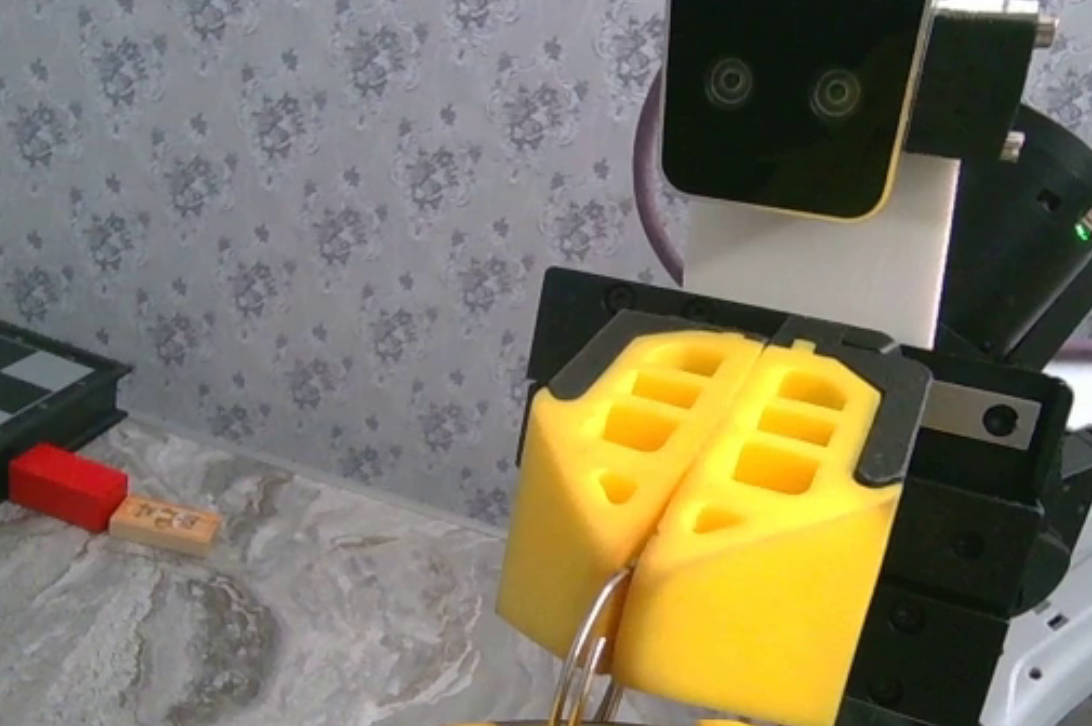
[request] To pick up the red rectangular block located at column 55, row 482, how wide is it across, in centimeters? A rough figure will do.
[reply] 4
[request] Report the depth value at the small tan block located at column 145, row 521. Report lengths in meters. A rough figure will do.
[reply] 0.53
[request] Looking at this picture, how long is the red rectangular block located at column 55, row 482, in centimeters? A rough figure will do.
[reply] 7
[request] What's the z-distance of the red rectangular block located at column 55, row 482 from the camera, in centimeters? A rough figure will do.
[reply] 51
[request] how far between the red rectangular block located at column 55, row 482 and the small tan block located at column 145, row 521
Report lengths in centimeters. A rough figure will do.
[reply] 6
